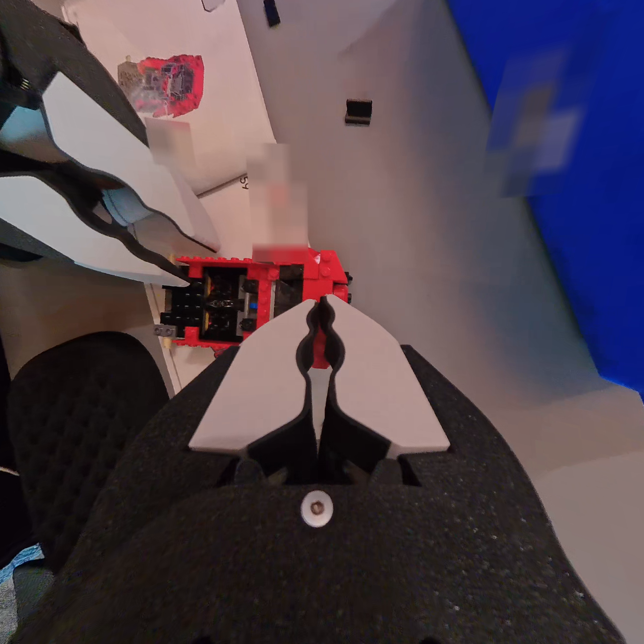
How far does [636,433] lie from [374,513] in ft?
0.631

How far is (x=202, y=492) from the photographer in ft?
0.183

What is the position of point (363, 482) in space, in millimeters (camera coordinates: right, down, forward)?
(26, 103, 173)

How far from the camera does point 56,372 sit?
0.197 meters

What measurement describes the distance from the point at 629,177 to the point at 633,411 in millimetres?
132

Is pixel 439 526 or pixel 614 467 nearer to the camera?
pixel 439 526

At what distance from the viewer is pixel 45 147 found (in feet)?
0.440

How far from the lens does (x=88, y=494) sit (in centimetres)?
19.0

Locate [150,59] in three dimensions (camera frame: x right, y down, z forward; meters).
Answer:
(-0.125, -0.192, 0.197)

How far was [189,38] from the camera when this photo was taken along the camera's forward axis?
19.2 cm

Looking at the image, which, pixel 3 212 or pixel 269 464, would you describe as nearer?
pixel 269 464

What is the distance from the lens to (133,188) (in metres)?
0.135

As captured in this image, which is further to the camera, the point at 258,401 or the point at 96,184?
the point at 96,184

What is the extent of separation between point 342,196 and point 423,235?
0.058 metres

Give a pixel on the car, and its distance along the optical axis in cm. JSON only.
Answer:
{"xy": [244, 300], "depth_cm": 17.4}

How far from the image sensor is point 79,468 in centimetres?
19.1

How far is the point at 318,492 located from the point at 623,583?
223 mm

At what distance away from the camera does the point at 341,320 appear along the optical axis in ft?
0.354
